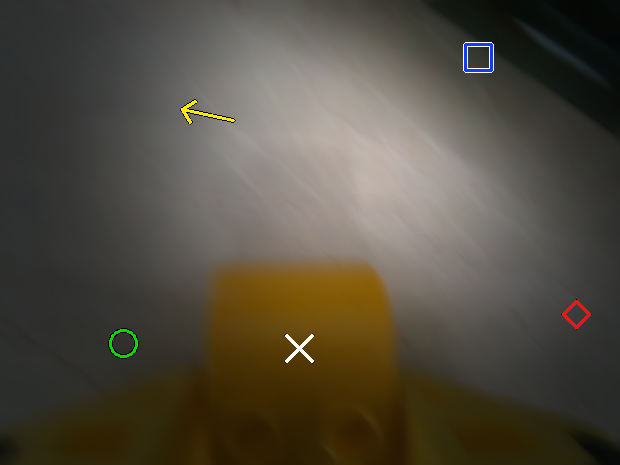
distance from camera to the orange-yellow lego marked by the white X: 7 cm.
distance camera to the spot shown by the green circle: 9 cm.
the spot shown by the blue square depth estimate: 9 cm.
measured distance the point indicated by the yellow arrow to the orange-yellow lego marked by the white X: 5 cm.
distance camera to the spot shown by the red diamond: 10 cm.
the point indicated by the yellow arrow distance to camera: 9 cm.
